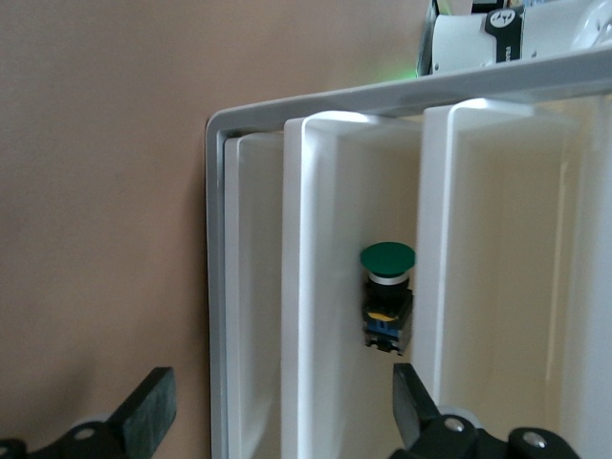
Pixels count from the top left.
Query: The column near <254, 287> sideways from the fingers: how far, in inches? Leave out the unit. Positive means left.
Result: 1.1
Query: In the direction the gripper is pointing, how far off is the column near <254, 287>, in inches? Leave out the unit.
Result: 3.7
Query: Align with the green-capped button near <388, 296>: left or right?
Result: right
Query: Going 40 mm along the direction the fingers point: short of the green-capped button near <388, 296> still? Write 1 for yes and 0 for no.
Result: 1
